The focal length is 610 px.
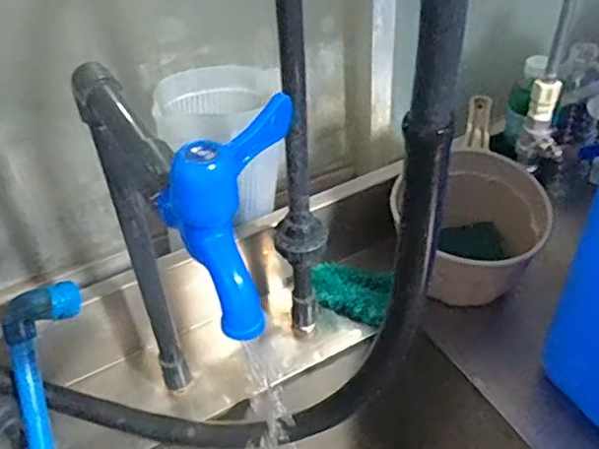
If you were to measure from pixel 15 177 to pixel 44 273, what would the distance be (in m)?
0.132

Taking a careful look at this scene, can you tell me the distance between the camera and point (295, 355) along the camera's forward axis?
2.171ft

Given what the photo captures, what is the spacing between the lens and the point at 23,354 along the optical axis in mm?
535

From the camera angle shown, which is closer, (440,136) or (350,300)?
(440,136)

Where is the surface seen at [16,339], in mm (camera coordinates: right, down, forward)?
(-245, 99, 531)

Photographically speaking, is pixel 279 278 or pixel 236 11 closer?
pixel 236 11

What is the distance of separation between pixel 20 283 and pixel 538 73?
636 mm

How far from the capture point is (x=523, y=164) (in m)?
0.710

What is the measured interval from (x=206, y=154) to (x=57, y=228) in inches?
19.97

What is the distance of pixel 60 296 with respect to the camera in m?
0.560

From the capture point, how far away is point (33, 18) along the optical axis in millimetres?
585

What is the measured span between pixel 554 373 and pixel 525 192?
212mm

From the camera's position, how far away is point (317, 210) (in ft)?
2.256

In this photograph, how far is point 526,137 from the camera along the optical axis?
27.44 inches

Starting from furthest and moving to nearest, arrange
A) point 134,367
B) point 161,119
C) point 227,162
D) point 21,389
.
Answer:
point 134,367 > point 161,119 > point 21,389 > point 227,162

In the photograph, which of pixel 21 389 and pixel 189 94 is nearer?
pixel 21 389

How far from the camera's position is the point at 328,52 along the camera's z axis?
73.8 cm

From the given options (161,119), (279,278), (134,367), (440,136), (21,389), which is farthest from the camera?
(279,278)

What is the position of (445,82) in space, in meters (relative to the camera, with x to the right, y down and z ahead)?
(0.067, -0.065, 0.280)

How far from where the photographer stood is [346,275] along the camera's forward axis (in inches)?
27.15

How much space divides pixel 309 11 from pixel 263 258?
0.957 feet

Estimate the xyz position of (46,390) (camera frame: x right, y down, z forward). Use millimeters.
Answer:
(-225, 148, 546)

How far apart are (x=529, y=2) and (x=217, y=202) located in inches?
40.82
